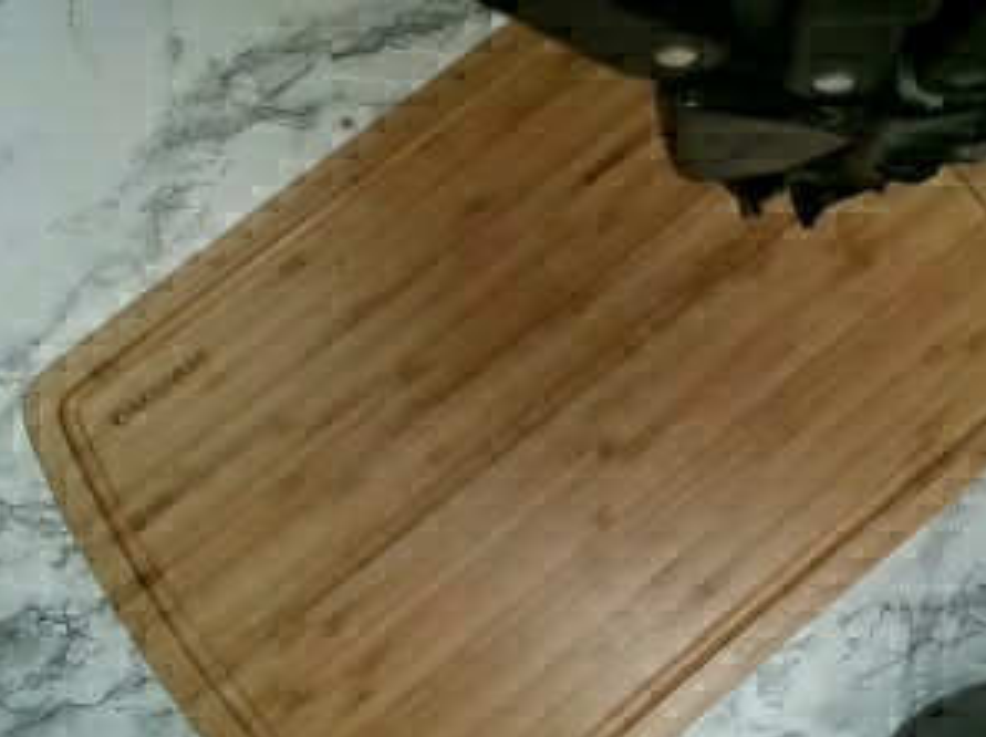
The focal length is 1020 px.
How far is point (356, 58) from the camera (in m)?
0.501
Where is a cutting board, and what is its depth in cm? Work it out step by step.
Pixel: (546, 449)
Edges: (362, 134), (758, 662)
Size in the image = sqrt((758 - 362)^2 + (662 - 134)^2) = 660 px
True size ≈ 29.8 cm
Distance from the camera = focal length * true size / size in the image = 1020 * 29.8 / 660 = 46.1 cm
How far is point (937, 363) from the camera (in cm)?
45.2
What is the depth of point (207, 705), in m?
0.430
